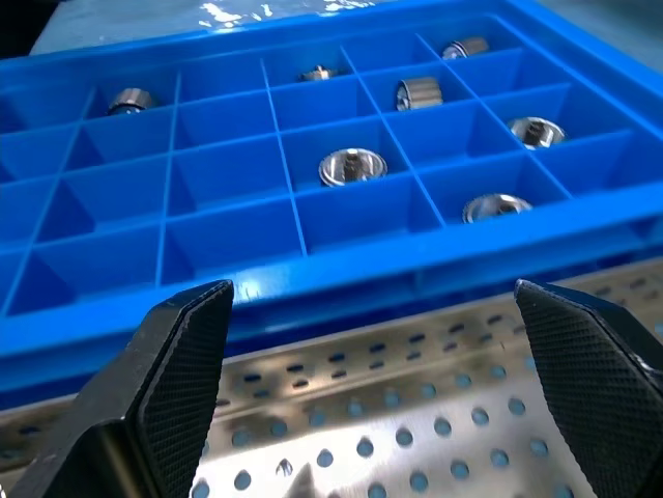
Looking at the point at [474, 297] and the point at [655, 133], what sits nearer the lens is the point at [474, 297].
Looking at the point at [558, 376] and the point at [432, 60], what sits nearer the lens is the point at [558, 376].
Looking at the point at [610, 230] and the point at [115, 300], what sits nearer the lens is the point at [115, 300].
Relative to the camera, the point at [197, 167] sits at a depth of 0.213 m.
